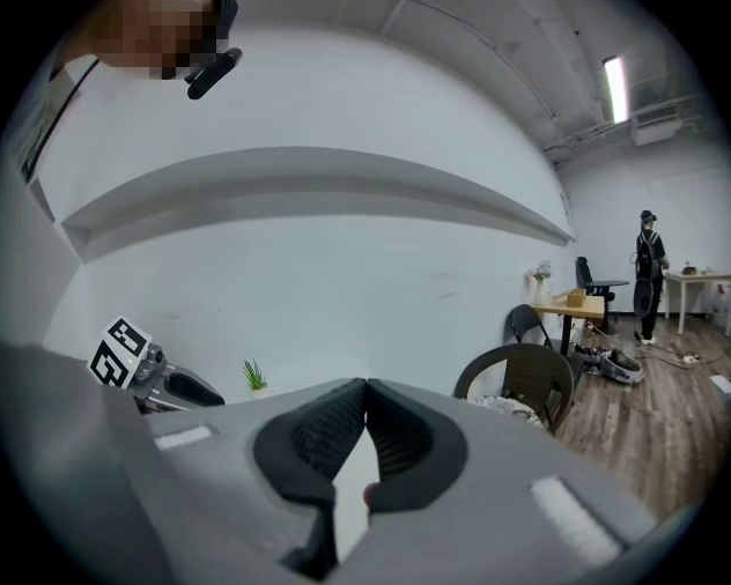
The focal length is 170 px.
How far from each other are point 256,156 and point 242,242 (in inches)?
10.78

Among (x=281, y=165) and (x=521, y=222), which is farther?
(x=521, y=222)

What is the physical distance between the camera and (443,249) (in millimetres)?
794

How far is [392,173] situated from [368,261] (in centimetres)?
37.3

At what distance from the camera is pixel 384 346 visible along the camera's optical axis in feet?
2.22

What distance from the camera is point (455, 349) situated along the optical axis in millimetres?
821

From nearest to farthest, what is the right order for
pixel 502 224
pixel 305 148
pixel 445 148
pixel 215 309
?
pixel 305 148 < pixel 215 309 < pixel 445 148 < pixel 502 224

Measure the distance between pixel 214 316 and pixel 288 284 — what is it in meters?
0.27

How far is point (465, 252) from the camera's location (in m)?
0.86

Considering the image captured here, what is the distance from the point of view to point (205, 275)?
45.2 centimetres

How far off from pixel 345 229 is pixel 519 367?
3.516 ft

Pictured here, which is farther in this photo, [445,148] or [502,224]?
[502,224]

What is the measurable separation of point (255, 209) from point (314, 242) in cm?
23.9

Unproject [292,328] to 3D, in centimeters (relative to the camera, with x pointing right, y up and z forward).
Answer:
(-24.6, -12.2, 55.4)

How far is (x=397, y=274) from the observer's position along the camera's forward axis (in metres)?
0.70

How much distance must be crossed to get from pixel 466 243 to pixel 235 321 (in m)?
1.11

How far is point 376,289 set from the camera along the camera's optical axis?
664mm

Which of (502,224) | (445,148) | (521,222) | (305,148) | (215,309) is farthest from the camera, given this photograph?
(521,222)

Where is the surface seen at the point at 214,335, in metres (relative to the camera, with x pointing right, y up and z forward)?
(-0.495, -0.143, 0.461)

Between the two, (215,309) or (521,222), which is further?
(521,222)

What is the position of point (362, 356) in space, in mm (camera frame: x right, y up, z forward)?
(-11, -245, 642)

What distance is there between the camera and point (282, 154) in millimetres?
418

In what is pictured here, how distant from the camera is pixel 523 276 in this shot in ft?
3.72
